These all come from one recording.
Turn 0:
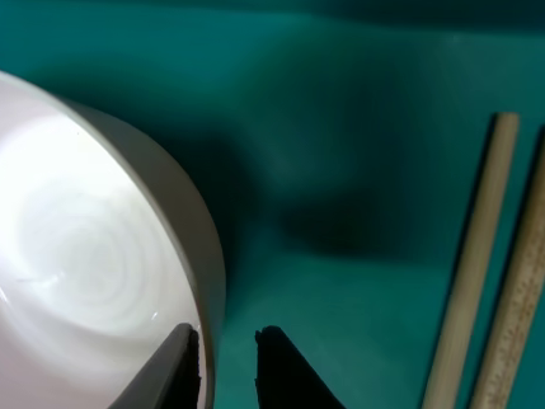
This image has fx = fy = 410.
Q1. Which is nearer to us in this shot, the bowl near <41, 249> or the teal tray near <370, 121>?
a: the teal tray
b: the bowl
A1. a

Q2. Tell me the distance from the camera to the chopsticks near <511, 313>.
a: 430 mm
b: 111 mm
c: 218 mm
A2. b

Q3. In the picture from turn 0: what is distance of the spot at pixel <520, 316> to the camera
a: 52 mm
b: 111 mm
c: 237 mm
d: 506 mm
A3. b

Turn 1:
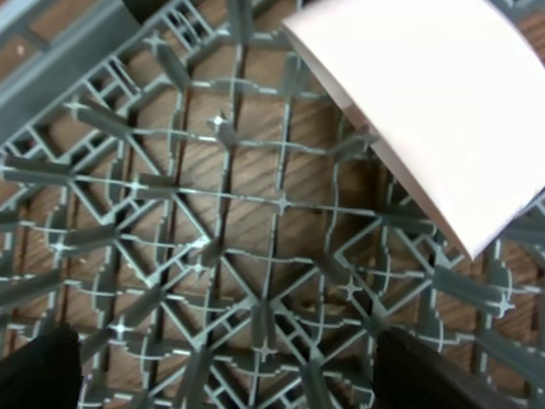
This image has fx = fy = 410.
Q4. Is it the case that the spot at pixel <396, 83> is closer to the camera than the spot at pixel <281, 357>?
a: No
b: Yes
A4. b

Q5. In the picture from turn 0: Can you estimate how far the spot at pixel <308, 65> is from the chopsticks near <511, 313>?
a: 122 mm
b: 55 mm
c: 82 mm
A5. c

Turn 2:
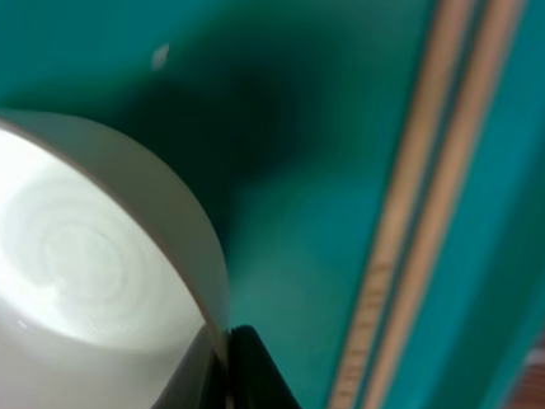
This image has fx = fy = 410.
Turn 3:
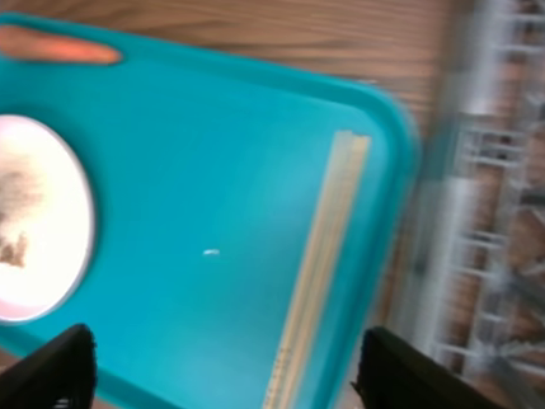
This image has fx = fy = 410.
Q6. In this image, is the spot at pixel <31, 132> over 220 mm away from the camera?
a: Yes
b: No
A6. a

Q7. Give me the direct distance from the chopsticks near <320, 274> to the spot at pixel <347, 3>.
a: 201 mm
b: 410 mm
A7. a

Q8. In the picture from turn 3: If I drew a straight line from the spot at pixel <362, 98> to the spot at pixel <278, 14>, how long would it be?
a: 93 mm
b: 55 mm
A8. a

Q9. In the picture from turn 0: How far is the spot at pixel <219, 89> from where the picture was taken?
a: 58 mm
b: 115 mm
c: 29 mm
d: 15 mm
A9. b

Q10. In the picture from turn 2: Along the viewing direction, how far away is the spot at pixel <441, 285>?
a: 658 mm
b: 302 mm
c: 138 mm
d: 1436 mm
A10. c

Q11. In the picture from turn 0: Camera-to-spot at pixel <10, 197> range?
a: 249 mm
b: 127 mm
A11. b

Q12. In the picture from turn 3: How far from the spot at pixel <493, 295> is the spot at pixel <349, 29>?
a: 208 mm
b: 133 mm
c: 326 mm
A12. a

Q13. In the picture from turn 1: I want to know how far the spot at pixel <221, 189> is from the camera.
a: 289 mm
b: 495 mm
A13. a

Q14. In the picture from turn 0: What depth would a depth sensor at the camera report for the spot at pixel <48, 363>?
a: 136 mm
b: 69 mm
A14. a

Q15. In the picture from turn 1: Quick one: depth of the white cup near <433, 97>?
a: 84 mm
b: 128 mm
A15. b

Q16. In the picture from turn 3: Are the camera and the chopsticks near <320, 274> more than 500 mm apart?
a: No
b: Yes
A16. a

